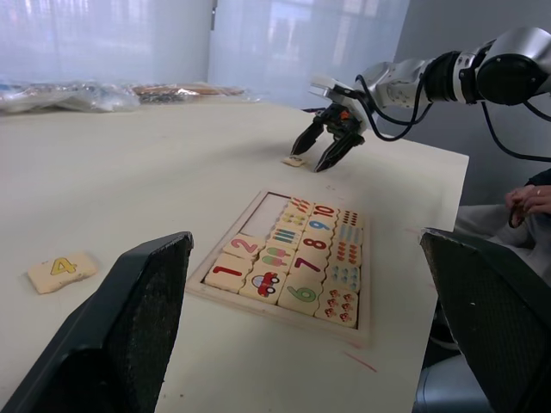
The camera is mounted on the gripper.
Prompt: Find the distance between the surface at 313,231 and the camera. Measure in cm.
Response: The surface at 313,231 lies at roughly 33.8 cm from the camera.

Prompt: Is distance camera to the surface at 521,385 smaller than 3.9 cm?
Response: No

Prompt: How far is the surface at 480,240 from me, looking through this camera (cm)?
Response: Measured from the camera, the surface at 480,240 is 8.4 cm away.

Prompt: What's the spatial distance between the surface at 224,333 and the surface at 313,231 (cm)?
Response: The segment joining the surface at 224,333 and the surface at 313,231 has a length of 15.4 cm.

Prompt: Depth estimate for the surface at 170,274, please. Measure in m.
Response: The range from the camera to the surface at 170,274 is 0.083 m.

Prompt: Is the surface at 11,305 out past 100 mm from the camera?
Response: Yes

